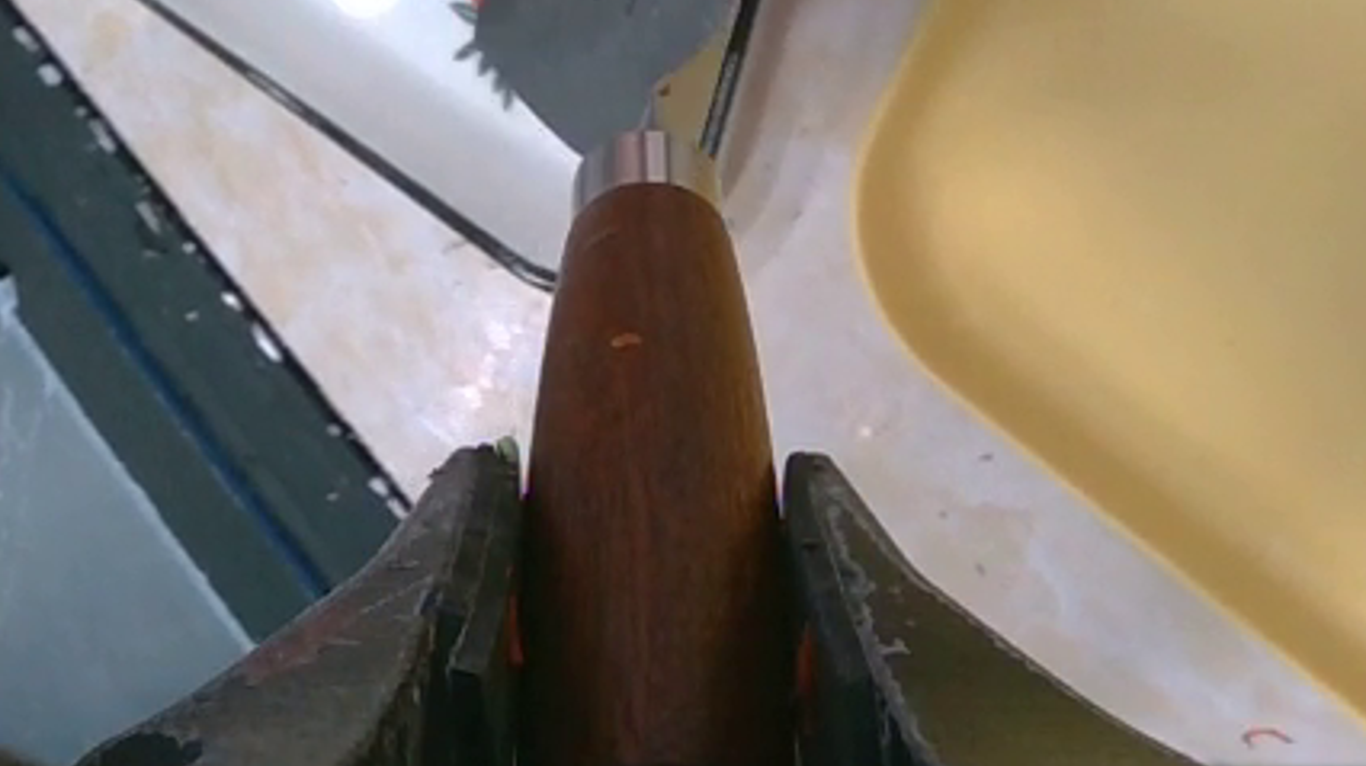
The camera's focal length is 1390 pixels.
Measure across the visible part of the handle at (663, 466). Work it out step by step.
Real span ≈ 2.4 cm
Edges: (530, 466), (771, 466)
Span in the image = 771 − 530 = 241 px
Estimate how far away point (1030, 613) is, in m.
0.271
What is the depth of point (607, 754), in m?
0.110
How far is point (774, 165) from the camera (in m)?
0.276
